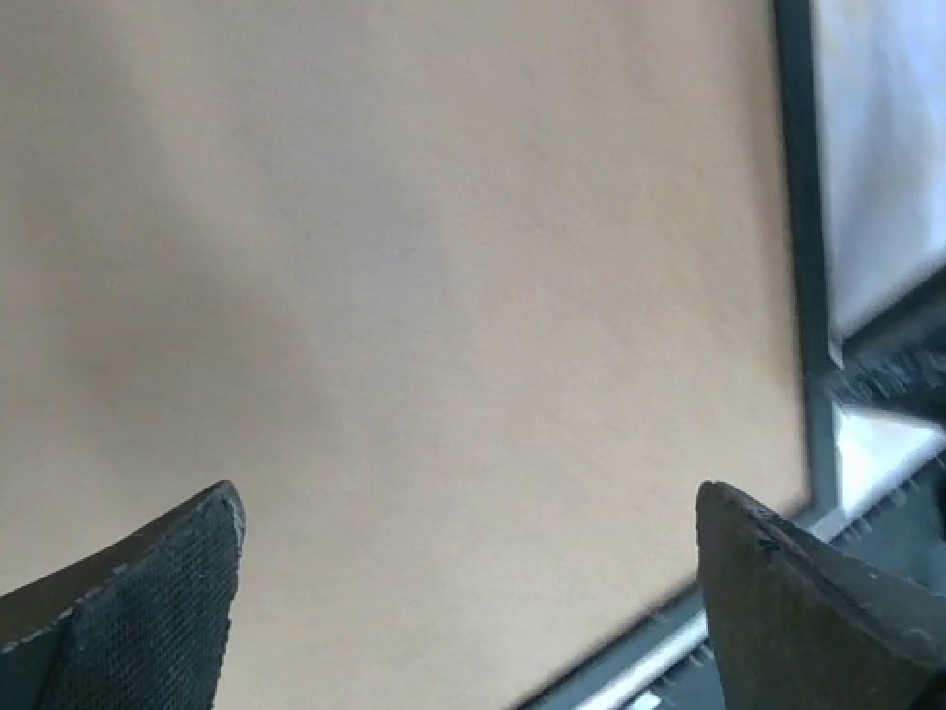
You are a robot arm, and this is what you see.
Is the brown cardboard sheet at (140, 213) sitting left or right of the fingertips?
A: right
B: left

B

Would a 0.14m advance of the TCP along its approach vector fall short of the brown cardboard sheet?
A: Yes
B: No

B

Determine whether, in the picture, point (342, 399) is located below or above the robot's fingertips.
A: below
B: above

B

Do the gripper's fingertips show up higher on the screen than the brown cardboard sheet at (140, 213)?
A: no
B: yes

A

